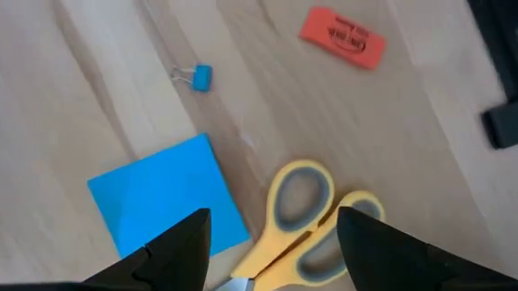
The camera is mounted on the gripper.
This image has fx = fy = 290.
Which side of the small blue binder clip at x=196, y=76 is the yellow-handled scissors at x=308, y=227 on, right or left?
right
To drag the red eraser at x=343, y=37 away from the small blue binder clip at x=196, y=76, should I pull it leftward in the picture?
no
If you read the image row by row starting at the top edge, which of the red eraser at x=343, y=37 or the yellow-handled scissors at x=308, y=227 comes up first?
the red eraser
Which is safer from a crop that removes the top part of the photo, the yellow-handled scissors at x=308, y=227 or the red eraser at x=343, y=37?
the yellow-handled scissors
